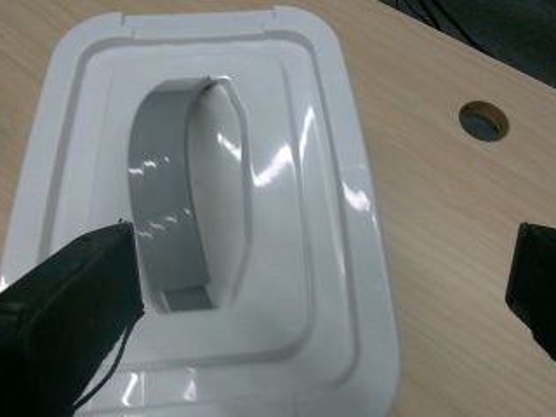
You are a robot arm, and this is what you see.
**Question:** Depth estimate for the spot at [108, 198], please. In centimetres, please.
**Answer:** 21 cm or so.

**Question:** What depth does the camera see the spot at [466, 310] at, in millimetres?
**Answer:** Depth: 286 mm.

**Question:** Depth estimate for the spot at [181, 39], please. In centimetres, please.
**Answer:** Depth: 24 cm.

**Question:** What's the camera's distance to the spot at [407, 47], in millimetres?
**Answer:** It's roughly 403 mm from the lens.

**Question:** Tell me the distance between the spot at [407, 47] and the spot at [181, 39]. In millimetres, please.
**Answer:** It comes to 270 mm.

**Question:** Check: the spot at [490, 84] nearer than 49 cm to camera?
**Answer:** yes

